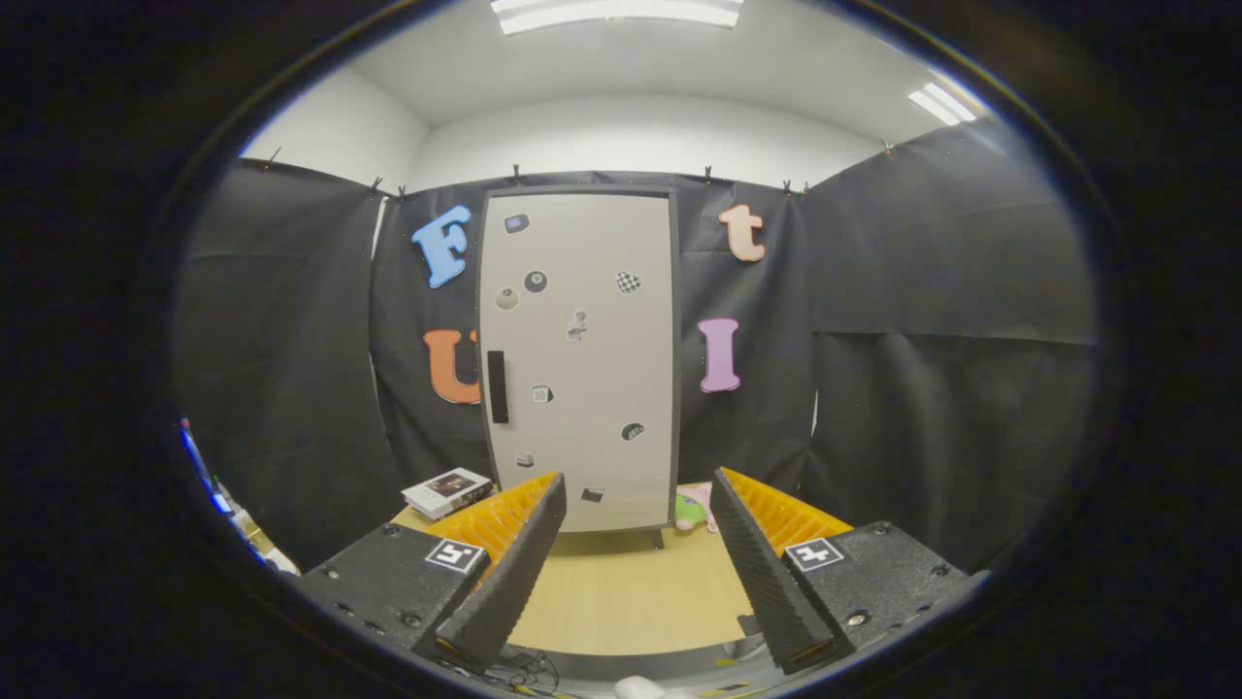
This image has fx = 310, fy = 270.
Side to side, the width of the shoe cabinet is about 381 millimeters.
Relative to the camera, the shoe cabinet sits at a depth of 576 millimeters.
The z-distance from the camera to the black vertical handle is 555 millimeters.
